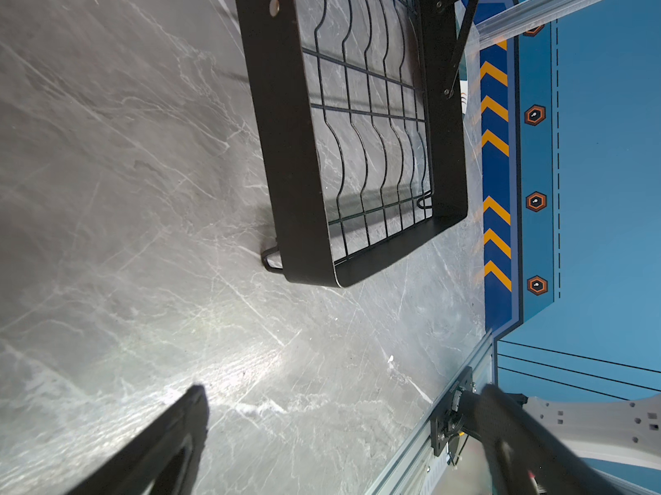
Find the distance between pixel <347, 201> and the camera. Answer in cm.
28.8 cm
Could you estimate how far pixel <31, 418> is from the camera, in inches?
5.2 in
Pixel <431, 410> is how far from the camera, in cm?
45.9 cm
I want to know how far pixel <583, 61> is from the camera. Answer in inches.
22.7 in
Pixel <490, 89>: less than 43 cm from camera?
no
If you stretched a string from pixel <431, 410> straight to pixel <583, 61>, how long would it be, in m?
0.760 m
